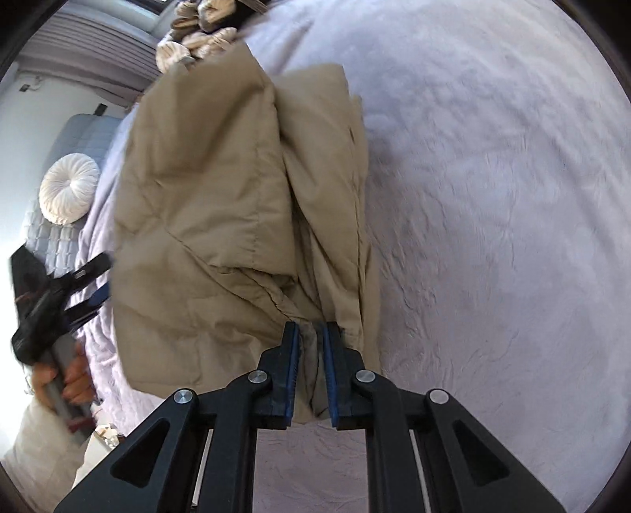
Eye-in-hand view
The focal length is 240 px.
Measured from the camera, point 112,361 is 462 millimeters away.
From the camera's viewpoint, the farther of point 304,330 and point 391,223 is point 391,223.
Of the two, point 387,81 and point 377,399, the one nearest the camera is point 377,399.
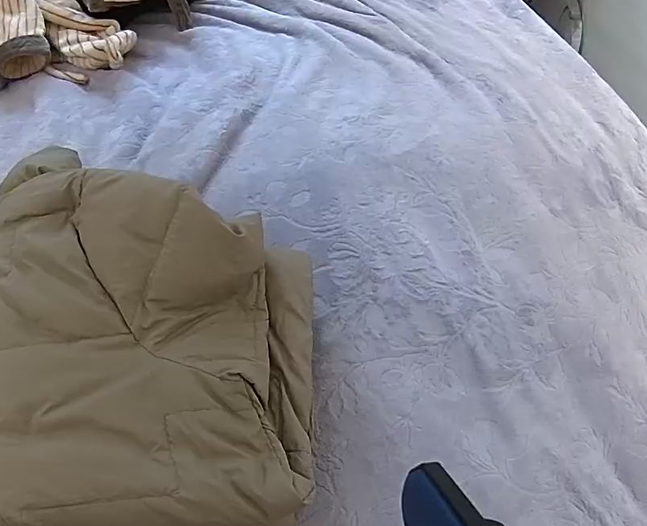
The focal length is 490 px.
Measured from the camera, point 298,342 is 357 millimeters away.
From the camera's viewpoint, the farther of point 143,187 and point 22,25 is point 22,25.
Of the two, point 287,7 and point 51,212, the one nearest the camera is point 51,212.
